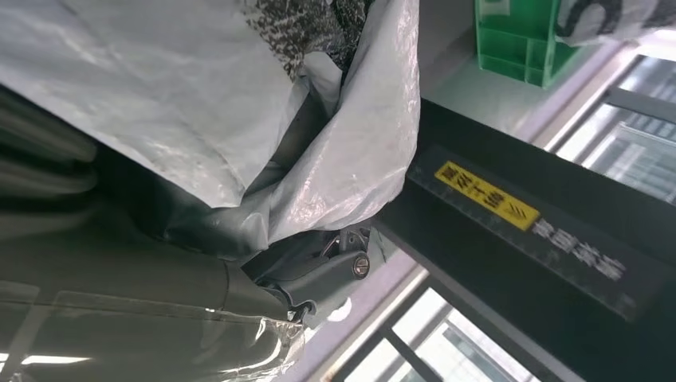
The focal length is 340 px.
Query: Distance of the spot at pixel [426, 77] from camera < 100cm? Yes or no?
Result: yes
